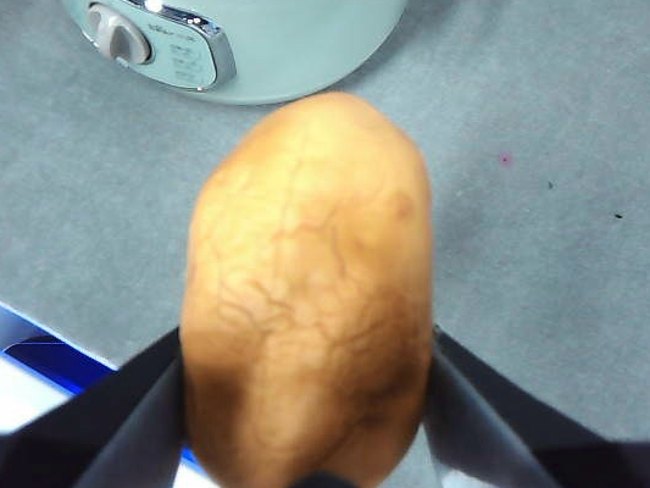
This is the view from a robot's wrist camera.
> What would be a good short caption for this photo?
Wrinkled orange-brown object in a gripper's view
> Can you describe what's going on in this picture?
A rounded, orange-brown object that looks like a potato or a bread roll, with fine cracks or wrinkles over its surface, is close to the camera between dark gripper fingers. Behind it is a grey surface with a few small specks, and a pale green appliance with a grey knob sits at the top. Something bright blue and white shows at the lower left.
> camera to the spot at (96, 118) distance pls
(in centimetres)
It's roughly 38.7 cm from the lens.
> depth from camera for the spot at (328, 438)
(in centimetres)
Approximately 9.0 cm.
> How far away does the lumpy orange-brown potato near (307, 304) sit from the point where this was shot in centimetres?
Estimated at 8.9 cm.
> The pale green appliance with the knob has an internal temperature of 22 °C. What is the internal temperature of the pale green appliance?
22 °C
